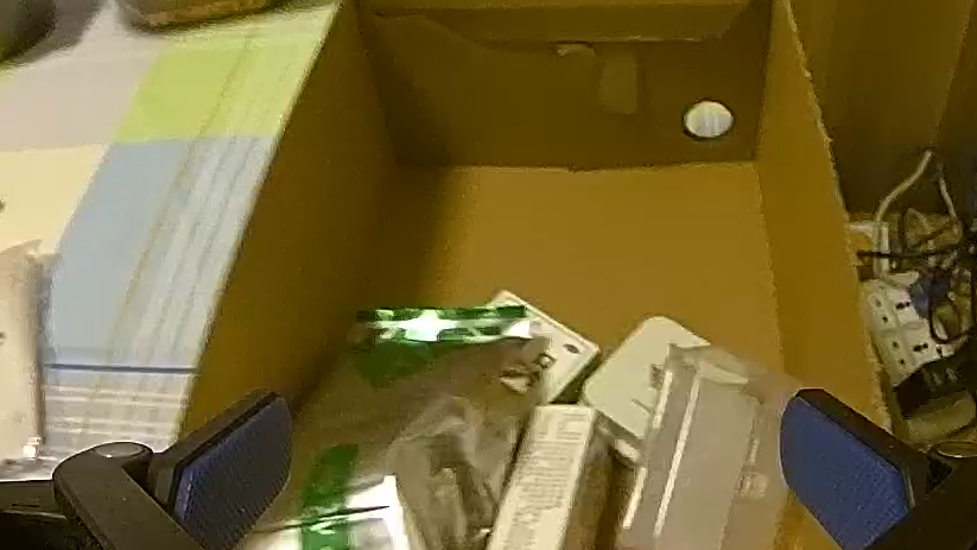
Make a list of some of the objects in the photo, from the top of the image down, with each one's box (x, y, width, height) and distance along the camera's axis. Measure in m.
white power strip: [861, 274, 88, 114], 0.715 m
small white box: [581, 316, 127, 148], 0.371 m

